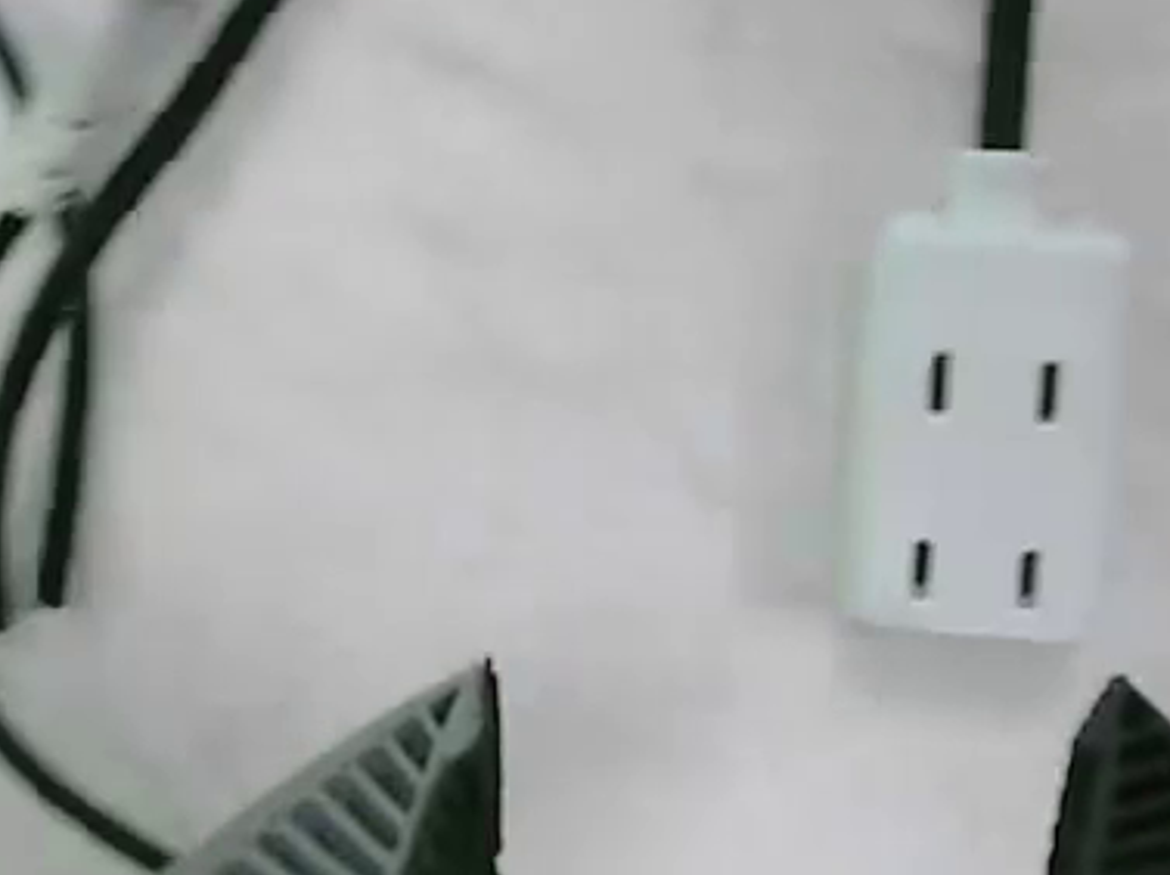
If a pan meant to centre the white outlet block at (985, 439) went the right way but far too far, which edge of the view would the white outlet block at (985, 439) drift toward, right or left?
left
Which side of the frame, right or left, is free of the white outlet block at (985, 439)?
left
